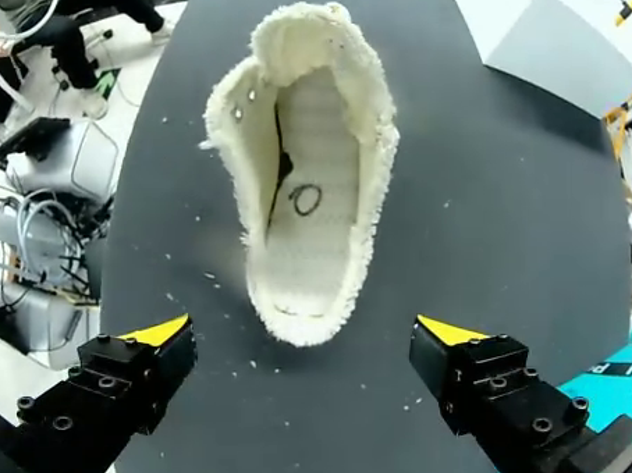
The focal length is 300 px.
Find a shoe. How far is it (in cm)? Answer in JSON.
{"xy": [299, 116], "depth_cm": 23.5}
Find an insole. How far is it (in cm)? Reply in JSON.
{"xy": [315, 203], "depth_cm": 21.5}
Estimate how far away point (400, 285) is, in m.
0.214
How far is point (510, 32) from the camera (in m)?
0.218
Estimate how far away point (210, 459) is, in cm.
17.3
